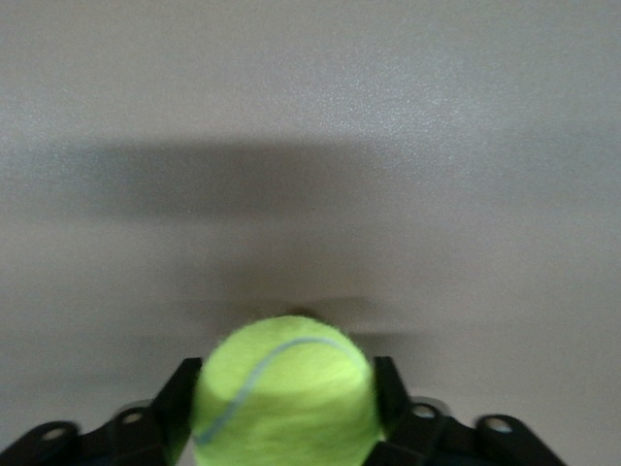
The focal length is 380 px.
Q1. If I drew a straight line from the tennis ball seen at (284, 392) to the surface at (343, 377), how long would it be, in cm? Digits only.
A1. 2.0

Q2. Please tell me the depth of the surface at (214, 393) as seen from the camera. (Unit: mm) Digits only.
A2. 124

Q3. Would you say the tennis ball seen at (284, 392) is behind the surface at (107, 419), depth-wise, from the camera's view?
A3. no

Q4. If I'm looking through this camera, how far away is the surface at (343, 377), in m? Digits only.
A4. 0.125

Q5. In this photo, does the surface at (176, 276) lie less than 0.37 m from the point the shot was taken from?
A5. yes

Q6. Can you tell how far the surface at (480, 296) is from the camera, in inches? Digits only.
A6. 6.0

